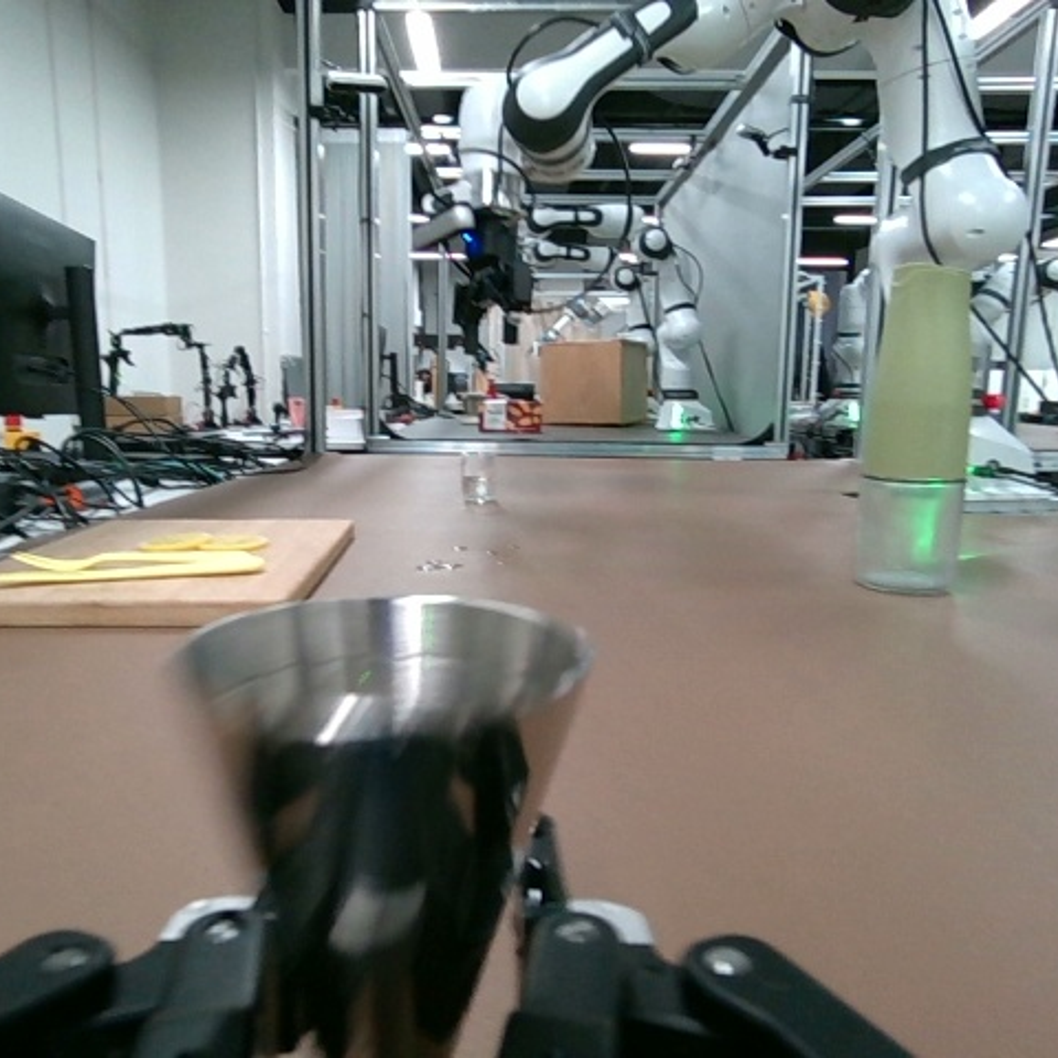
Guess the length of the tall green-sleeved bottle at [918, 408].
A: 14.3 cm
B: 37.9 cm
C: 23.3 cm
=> C
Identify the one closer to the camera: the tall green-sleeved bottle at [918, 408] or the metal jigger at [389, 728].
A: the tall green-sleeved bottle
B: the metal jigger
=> B
